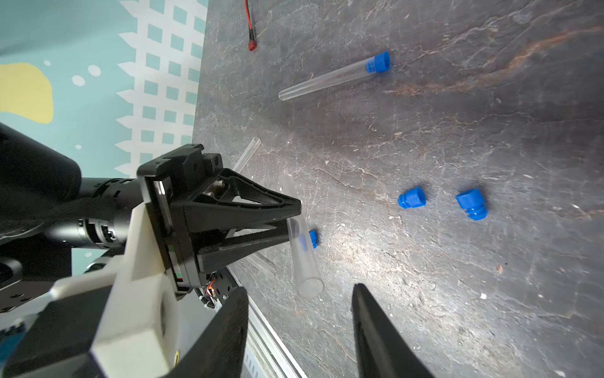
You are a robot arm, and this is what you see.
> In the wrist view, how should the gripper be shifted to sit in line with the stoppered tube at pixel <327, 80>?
right by 0.035 m, up by 0.077 m
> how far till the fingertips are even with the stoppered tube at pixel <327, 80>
0.232 m
